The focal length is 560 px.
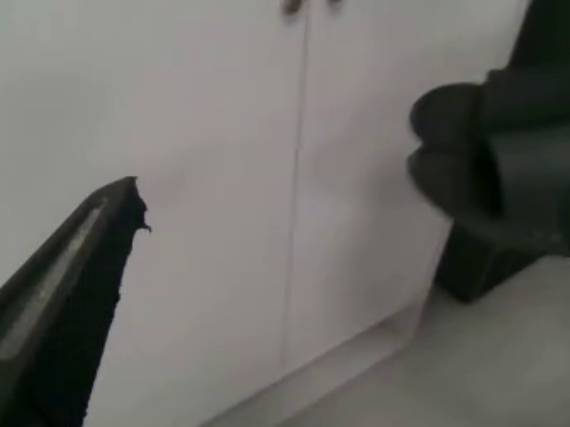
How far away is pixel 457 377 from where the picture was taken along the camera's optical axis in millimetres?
756

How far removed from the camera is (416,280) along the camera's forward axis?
58.3 centimetres

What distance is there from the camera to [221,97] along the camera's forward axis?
11.01 inches

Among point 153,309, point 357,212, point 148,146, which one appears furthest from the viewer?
point 357,212

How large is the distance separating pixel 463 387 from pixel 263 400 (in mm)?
325

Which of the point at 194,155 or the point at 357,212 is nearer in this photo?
the point at 194,155

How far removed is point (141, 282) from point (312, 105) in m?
0.143

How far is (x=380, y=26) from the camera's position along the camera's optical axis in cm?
32.4

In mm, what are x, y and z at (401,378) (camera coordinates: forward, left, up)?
(749, -158, -226)

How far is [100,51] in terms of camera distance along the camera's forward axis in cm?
22.7

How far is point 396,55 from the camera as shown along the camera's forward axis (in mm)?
345

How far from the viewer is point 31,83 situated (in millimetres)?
216

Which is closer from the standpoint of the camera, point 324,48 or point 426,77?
point 324,48

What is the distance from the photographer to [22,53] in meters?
0.208

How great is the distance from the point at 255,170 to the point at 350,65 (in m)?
0.084

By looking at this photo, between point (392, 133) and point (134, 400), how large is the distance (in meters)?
0.262

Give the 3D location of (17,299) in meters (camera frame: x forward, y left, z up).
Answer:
(0.091, 0.044, -0.014)

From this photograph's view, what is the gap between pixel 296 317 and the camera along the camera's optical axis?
461 mm

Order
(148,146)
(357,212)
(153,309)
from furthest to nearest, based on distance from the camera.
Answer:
(357,212)
(153,309)
(148,146)

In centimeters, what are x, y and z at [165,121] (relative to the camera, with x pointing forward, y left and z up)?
(26.6, 5.8, 4.5)

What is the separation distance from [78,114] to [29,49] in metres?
0.034

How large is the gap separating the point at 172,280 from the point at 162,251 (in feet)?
0.089
